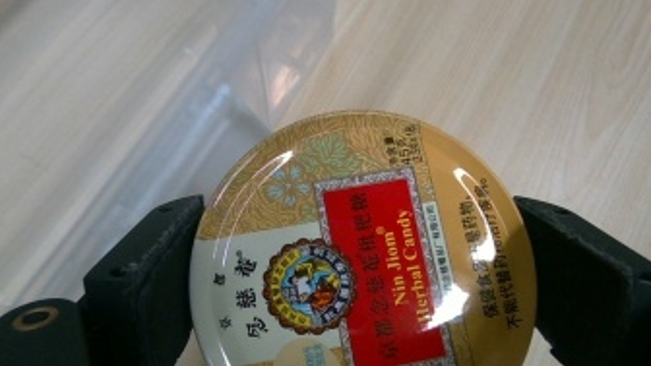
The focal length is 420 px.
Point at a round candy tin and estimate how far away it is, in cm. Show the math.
Location: (363, 279)
Edge pixels: (192, 269), (533, 269)
Apparent span = 533 - 192 = 341 px
Real span ≈ 6.5 cm
Distance from the camera = focal length · real span / apparent span = 420 · 6.5 / 341 = 8.0 cm
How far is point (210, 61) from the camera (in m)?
0.246
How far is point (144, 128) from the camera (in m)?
0.231
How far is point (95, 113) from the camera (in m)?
0.233
